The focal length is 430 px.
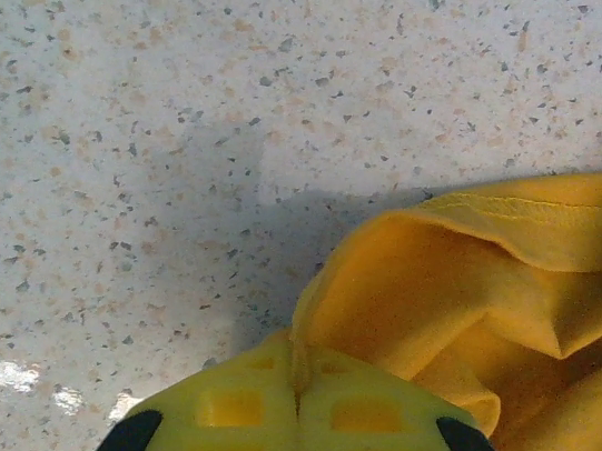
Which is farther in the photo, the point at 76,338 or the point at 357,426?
the point at 76,338

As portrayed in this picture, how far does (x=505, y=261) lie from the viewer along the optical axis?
5.14 inches

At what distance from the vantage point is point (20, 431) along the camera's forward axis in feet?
0.38

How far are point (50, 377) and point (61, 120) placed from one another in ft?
0.23

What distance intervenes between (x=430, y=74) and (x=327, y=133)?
3.6cm

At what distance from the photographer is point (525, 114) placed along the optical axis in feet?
0.45

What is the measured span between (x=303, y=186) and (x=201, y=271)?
0.04 meters

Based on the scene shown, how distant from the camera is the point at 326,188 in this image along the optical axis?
4.95 inches

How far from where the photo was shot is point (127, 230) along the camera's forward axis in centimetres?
11.6

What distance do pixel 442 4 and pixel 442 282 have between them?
0.08 metres

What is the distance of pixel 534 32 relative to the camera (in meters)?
0.13

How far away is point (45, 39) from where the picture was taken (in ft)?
0.34

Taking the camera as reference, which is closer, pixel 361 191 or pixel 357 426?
pixel 357 426

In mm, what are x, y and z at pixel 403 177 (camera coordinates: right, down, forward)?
(31, -15, 130)

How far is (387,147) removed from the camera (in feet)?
0.42

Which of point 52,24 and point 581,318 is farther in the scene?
point 581,318

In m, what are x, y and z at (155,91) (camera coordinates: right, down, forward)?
(-0.039, -0.035, 0.112)

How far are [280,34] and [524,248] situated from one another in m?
0.10

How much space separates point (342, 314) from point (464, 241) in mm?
44

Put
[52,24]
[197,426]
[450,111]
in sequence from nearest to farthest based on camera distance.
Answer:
[197,426] < [52,24] < [450,111]

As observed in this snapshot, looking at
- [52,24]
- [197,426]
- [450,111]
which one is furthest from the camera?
[450,111]

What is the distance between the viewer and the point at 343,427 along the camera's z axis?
0.236 ft

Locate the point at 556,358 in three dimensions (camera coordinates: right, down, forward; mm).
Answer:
(81, 42, 138)
